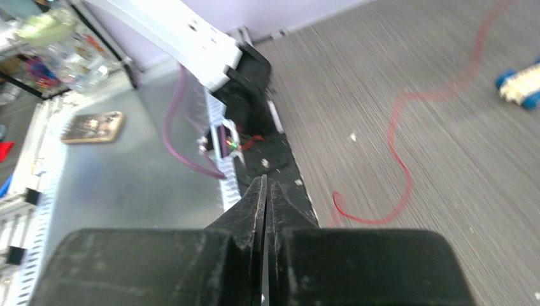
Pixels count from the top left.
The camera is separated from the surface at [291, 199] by 412 mm.
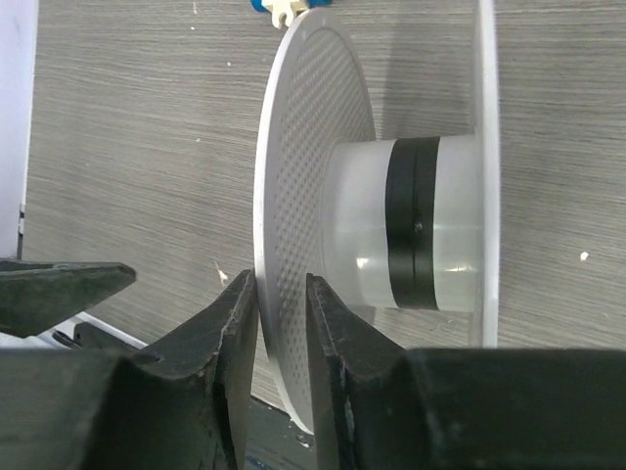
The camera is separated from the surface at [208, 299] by 395 mm.
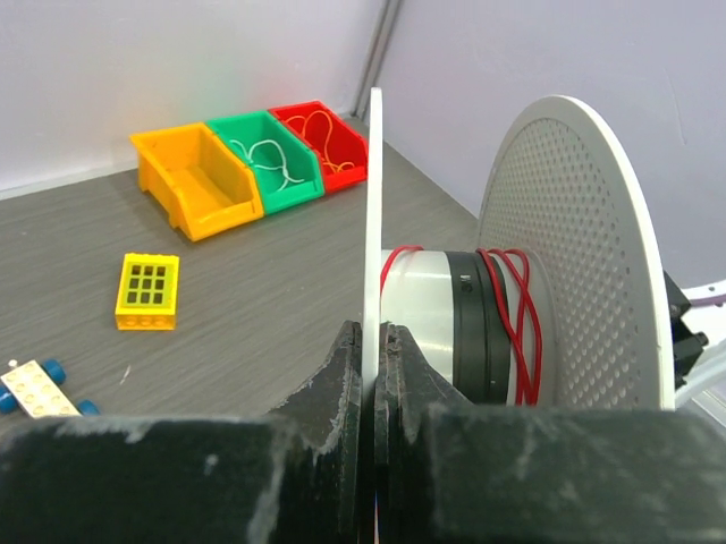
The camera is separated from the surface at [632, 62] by 709 mm.
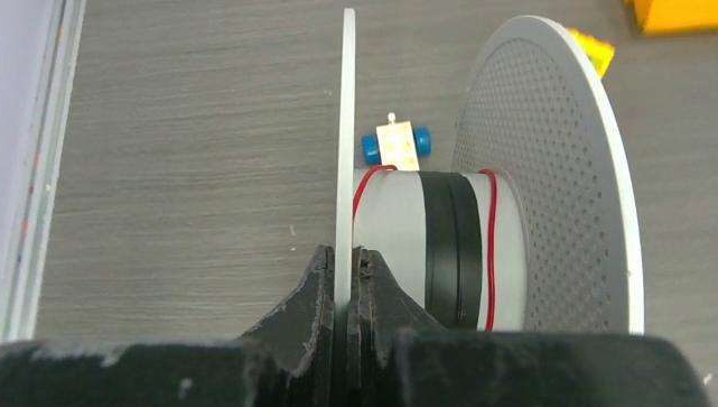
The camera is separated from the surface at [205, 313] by 436 mm.
